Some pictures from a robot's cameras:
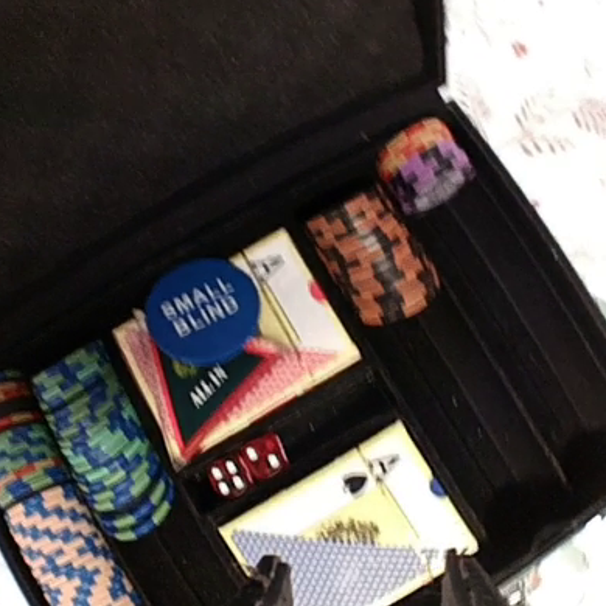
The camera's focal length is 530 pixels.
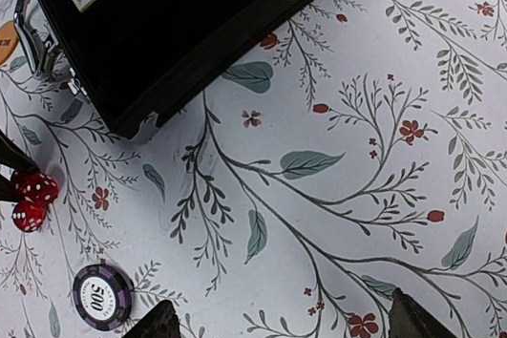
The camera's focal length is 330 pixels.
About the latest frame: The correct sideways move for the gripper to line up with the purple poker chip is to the left.
